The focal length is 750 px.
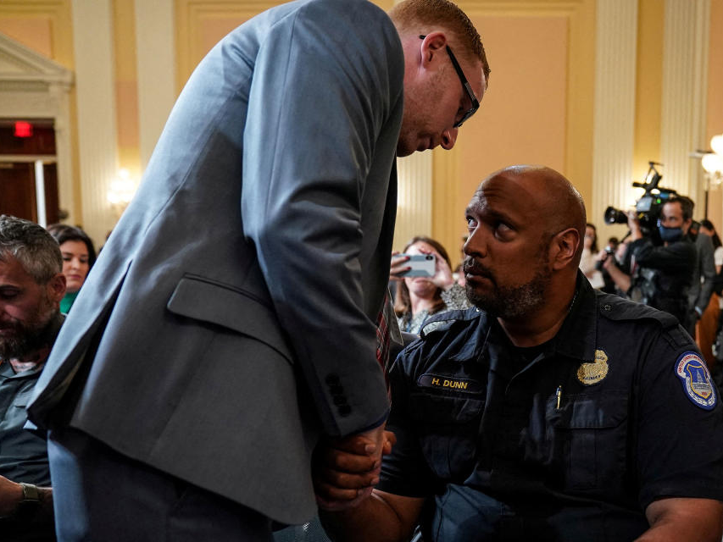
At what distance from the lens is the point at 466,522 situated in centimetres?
147

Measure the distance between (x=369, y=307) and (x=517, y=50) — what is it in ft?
32.8

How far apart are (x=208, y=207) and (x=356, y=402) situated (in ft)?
1.01

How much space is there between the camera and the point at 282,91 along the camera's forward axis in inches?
35.4

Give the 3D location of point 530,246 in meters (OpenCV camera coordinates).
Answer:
(0.35, -0.05, 1.55)

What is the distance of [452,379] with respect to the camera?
1.57 meters

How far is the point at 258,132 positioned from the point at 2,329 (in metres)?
1.26

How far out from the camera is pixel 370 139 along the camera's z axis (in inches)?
37.9

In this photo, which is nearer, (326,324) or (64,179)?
(326,324)

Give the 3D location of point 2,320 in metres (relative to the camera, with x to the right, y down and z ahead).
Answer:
(-0.88, 0.12, 1.86)

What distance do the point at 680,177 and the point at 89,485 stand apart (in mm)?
10192

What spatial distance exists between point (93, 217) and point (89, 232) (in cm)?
23

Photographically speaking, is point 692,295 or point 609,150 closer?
point 692,295

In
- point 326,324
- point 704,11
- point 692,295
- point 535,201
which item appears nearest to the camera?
point 326,324

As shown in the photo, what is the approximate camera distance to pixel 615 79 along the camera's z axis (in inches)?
398

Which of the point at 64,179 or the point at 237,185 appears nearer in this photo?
the point at 237,185

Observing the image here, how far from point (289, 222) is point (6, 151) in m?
11.6

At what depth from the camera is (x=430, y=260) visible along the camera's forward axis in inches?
133

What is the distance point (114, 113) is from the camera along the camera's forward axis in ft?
34.3

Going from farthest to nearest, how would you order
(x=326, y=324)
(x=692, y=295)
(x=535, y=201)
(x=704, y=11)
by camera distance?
(x=704, y=11)
(x=692, y=295)
(x=535, y=201)
(x=326, y=324)

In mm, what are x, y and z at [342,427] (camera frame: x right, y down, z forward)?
(-25, 199, 951)

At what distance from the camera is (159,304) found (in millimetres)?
898

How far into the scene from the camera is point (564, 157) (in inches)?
408
